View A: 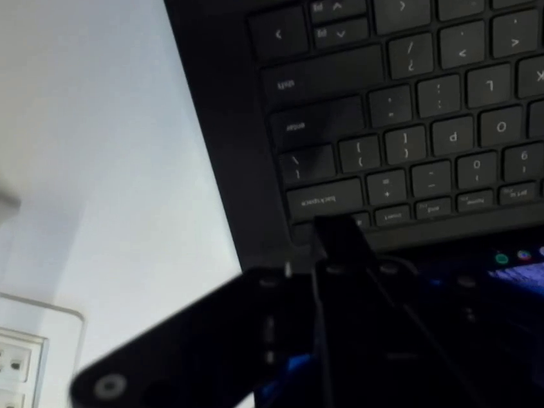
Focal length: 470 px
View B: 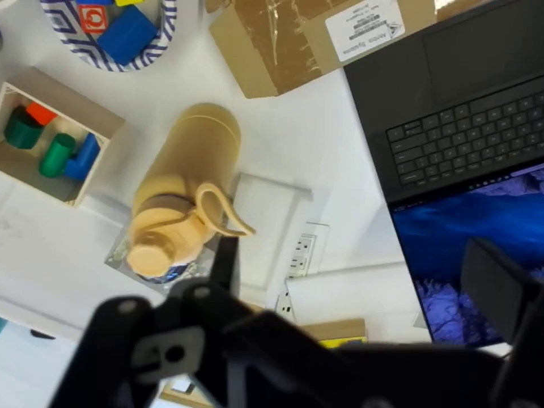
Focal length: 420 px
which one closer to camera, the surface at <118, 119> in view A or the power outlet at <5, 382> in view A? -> surface at <118, 119> in view A
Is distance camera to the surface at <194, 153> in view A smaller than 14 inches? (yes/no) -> Yes.
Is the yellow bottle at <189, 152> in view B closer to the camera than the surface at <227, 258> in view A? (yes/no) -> No.
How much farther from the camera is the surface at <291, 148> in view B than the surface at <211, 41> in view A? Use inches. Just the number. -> 16.0
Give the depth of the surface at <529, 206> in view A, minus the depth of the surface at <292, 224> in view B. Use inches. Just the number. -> -16.0
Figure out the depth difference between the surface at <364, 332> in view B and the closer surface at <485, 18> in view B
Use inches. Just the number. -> 11.3
